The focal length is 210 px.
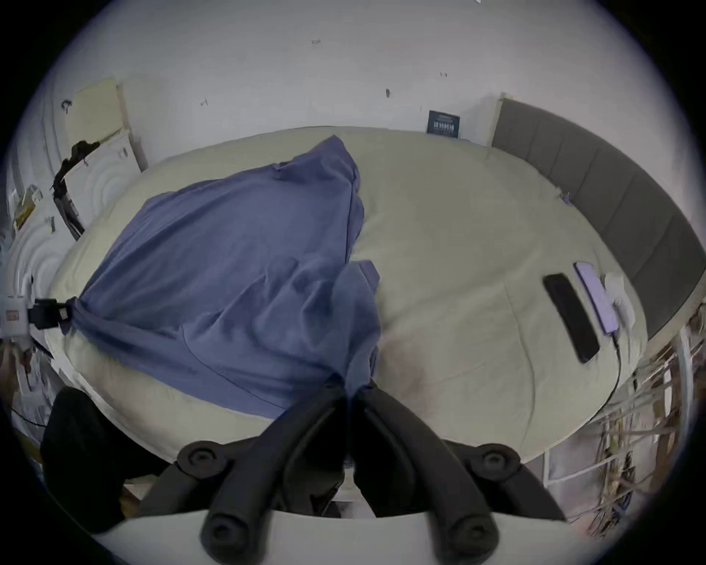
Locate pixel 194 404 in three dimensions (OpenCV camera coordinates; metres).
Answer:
(-0.153, 0.117, 0.141)

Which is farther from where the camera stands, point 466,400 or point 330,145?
point 330,145

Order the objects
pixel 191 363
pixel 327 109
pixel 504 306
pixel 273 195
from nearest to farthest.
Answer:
pixel 191 363, pixel 504 306, pixel 273 195, pixel 327 109

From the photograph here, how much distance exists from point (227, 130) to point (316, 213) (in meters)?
1.104

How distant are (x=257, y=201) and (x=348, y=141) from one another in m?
0.469

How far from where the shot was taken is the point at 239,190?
1.092ft

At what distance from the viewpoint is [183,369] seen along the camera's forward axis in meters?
0.144

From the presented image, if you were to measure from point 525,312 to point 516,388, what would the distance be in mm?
103

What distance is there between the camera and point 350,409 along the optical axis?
82mm

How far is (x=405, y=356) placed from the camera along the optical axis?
0.178m

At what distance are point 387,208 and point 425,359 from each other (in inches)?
9.29

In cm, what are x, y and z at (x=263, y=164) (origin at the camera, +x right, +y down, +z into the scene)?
(-23.3, -30.9, 45.5)

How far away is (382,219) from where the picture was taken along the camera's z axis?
0.296 meters

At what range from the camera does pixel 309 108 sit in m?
0.781

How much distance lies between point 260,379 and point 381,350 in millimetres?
108

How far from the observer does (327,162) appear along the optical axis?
1.068ft

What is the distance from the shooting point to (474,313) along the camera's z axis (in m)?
0.203

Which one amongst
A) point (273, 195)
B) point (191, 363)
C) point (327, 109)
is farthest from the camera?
point (327, 109)

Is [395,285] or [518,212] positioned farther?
[518,212]

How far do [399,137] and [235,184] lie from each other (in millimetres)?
653

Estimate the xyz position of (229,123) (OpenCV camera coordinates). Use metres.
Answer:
(-0.669, -0.864, 0.783)

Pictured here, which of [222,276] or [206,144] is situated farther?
[206,144]

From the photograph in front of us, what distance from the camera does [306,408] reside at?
0.070 meters
